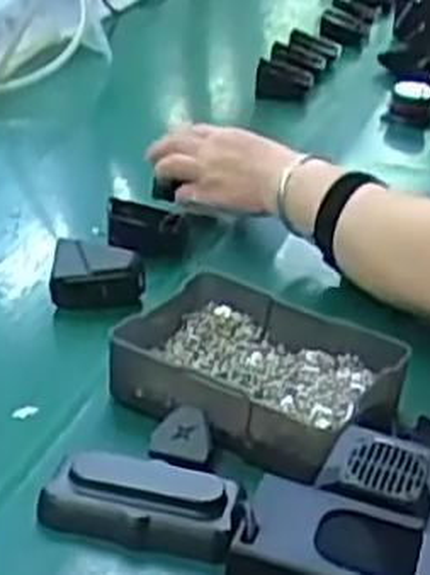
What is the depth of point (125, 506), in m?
0.53
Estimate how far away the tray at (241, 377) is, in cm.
64.6
